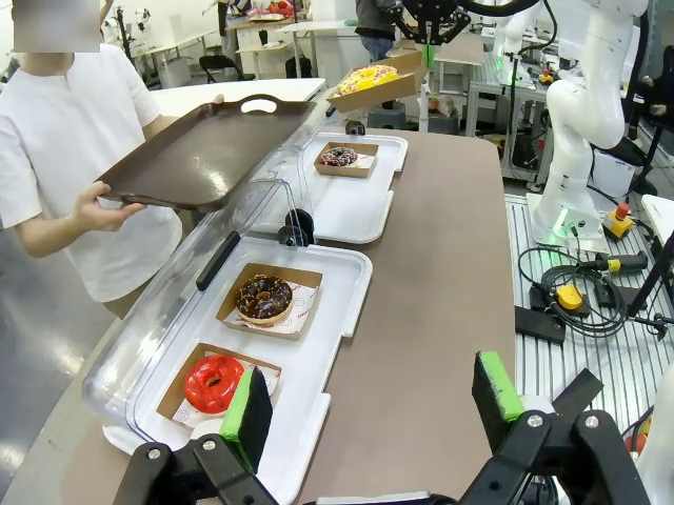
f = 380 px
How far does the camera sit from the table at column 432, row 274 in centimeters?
~69.5 centimeters

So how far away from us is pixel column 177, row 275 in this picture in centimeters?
~51.6 centimeters

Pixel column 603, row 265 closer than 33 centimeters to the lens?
No

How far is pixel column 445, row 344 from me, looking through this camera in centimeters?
~57.4 centimeters

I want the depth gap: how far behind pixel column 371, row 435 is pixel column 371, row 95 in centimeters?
~11.0 centimeters

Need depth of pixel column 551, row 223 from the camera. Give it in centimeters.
~89.3 centimeters

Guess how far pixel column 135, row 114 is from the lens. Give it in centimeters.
~68.2 centimeters

